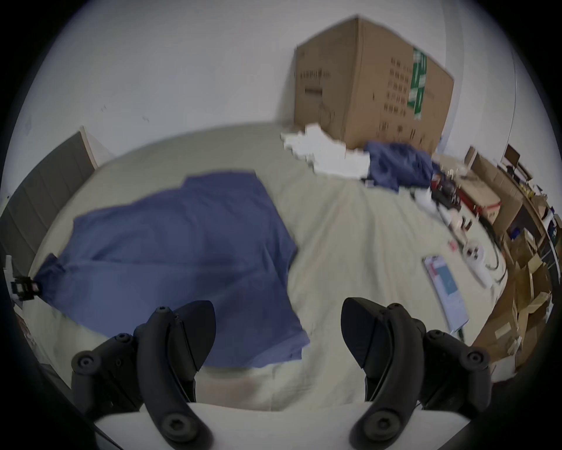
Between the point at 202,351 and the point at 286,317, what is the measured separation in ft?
0.383

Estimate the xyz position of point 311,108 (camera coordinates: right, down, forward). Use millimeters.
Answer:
(132, -504, 594)

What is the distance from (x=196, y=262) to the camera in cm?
21.6

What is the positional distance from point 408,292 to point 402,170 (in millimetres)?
358

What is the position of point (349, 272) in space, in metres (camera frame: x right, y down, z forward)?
(0.095, 0.065, 0.213)

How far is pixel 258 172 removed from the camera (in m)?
0.394

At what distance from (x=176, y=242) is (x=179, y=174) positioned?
0.265 meters

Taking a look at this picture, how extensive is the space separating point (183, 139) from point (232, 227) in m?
0.728

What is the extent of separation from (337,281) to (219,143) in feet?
2.022

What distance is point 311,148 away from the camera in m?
0.451

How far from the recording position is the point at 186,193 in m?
0.300

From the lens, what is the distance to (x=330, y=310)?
178 millimetres

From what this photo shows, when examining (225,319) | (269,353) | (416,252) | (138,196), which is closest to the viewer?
(269,353)

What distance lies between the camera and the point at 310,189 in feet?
1.141

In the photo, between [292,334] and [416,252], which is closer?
[292,334]

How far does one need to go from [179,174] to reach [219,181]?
18.0cm

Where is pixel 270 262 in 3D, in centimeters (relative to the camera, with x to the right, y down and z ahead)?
(-1.5, 5.0, 22.1)

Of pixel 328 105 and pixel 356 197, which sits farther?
pixel 328 105

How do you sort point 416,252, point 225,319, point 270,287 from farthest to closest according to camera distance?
point 416,252 > point 270,287 > point 225,319

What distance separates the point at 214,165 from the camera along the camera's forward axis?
0.428 meters

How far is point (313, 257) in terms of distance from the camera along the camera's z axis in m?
0.230

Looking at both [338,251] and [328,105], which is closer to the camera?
[338,251]

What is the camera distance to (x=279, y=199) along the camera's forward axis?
0.321 metres
